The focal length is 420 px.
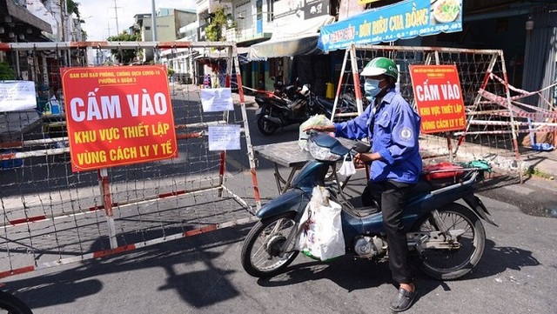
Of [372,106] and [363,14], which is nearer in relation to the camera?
[372,106]

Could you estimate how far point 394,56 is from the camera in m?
6.71

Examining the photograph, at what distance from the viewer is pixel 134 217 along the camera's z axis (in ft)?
16.8

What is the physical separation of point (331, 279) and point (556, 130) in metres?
6.23

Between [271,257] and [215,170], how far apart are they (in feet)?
13.3

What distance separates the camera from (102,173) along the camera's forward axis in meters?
3.81

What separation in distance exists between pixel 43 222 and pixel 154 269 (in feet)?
6.74

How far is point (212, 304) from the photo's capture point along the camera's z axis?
3.19 meters

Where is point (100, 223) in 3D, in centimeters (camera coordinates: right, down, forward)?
(-207, 77, 493)

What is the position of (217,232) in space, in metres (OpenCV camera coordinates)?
(-0.67, 0.82, 4.60)

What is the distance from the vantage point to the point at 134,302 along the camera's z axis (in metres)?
3.25

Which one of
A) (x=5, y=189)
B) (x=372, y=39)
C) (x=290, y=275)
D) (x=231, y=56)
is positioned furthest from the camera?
(x=372, y=39)

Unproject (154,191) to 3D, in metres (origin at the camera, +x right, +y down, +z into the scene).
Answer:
(-1.80, 0.51, 6.16)

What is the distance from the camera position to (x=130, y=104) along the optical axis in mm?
3789

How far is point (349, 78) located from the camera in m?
8.03

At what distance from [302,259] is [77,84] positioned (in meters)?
2.49

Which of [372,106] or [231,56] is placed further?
[231,56]

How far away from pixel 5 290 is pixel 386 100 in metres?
3.41

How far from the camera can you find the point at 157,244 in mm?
4316

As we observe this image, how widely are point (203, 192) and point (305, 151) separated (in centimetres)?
249

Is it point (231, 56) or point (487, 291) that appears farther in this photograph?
point (231, 56)

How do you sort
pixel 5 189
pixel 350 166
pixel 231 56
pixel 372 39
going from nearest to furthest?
pixel 350 166
pixel 231 56
pixel 5 189
pixel 372 39

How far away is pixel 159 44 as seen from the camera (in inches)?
157
